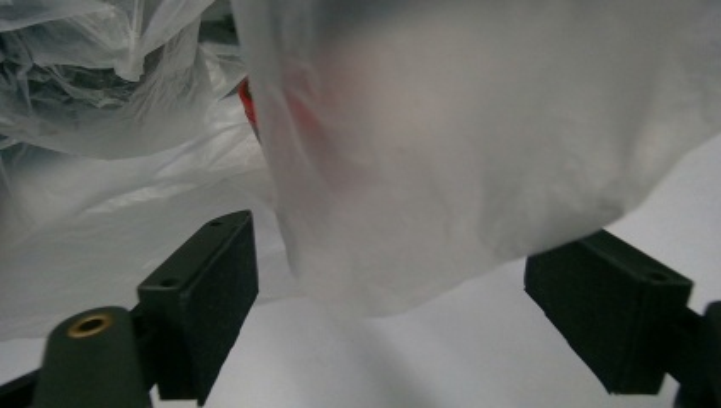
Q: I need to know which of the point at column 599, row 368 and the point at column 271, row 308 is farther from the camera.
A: the point at column 271, row 308
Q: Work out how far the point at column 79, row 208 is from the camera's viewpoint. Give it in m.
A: 0.266 m
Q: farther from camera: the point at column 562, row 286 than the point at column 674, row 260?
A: no
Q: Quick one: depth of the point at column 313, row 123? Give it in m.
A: 0.164 m
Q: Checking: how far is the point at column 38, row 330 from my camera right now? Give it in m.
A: 0.207 m
